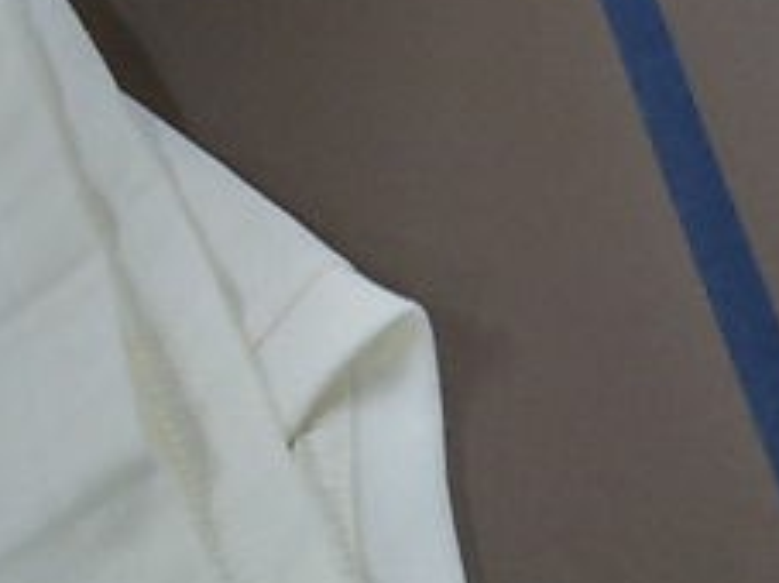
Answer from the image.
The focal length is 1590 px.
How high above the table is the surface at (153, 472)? 0 mm
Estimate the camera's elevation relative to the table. 239 mm
